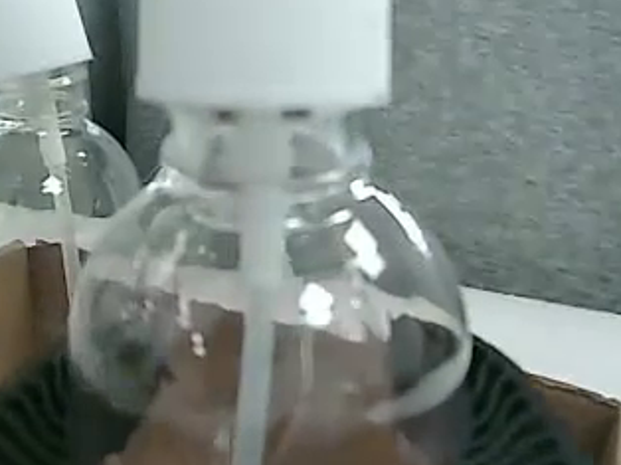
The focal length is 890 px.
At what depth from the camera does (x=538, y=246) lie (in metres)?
0.375

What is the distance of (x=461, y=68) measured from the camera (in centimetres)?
35.7

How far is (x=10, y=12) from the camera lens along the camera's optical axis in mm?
159

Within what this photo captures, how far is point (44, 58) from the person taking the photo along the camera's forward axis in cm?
16.3

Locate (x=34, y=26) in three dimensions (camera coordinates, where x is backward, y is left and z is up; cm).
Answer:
(-16.1, 5.1, 3.8)

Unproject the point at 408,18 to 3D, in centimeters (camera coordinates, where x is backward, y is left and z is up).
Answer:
(-35.6, -3.9, 8.6)

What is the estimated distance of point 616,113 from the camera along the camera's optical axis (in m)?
0.351

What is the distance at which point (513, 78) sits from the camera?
0.354 m

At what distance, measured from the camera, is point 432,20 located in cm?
35.4

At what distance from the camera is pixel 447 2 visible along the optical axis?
13.80 inches

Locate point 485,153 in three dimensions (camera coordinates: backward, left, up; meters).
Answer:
(-0.366, -0.071, 0.032)

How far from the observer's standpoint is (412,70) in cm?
36.2
